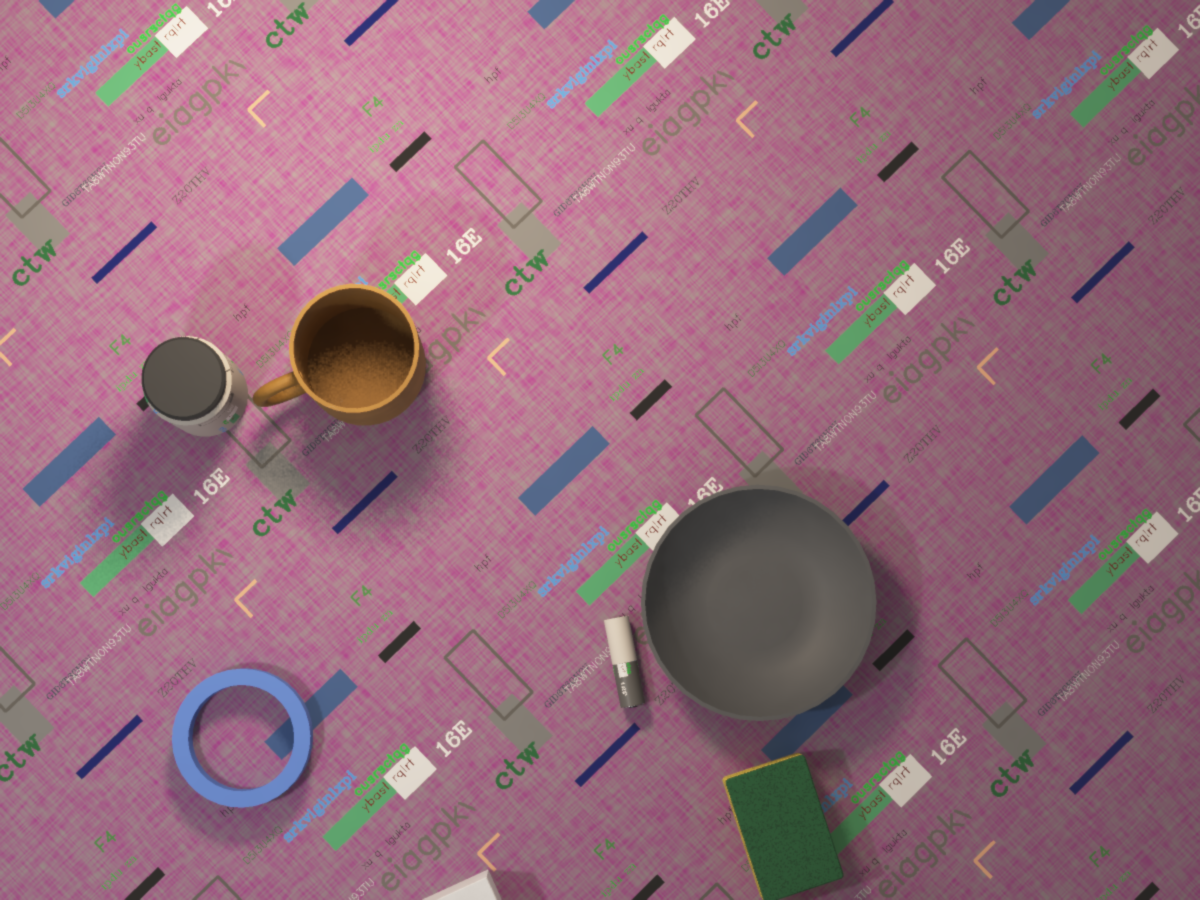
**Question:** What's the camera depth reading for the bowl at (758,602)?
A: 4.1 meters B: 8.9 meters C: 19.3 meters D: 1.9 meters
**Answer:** D

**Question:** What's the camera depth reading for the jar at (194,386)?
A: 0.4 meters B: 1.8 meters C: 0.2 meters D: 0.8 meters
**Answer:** B

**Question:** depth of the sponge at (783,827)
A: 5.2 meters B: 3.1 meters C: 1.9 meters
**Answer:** C

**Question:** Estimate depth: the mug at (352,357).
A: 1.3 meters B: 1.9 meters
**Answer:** B

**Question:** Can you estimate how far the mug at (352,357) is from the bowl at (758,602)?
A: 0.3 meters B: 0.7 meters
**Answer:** A

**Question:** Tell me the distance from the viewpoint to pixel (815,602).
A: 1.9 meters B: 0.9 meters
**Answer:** A

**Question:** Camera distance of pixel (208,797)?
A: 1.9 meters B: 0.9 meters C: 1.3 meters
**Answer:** A

